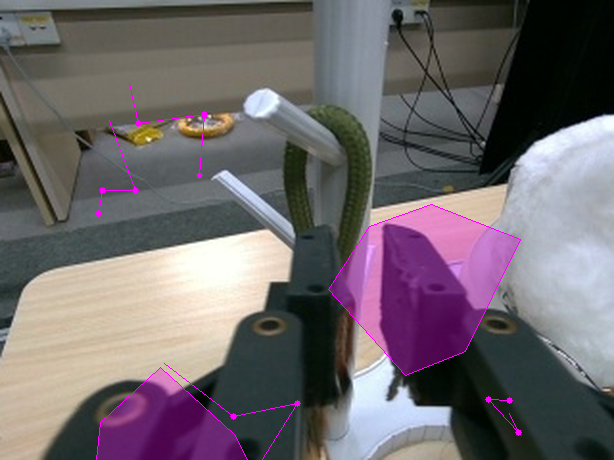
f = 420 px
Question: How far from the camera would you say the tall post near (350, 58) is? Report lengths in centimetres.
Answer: Somewhere near 10.9cm.

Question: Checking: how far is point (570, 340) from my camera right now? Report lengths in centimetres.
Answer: Estimated at 18.4cm.

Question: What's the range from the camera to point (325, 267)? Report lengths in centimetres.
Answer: That's 8.3cm.

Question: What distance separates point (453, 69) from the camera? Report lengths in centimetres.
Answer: Somewhere near 158.9cm.

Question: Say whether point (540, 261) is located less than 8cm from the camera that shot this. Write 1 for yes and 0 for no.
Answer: 0

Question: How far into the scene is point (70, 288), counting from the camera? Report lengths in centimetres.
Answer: Roughly 34.4cm.

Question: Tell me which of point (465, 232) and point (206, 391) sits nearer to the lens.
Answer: Point (206, 391), I think.

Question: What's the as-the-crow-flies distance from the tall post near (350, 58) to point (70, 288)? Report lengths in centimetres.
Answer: Roughly 32.5cm.

